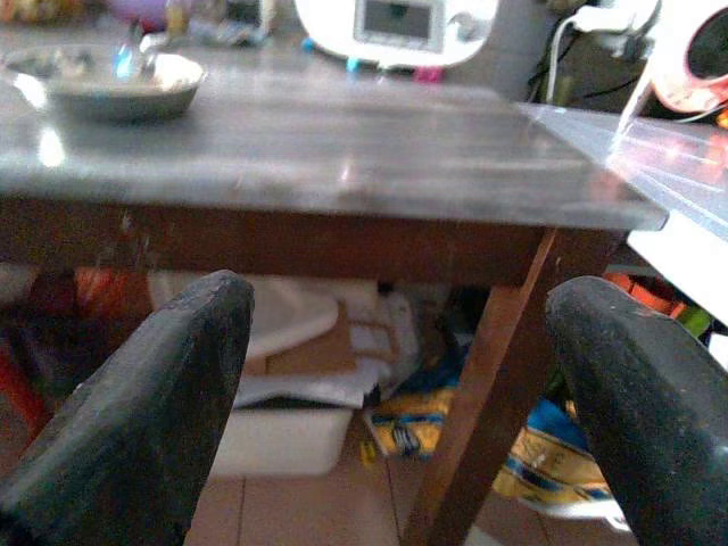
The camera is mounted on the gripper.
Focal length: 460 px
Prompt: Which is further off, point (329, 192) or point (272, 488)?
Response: Point (272, 488).

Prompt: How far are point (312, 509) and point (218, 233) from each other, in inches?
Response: 27.3 inches.

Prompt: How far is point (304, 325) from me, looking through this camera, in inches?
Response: 32.1 inches.

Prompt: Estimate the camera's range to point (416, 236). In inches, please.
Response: 13.6 inches.

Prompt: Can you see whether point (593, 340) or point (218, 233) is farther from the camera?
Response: Point (218, 233).

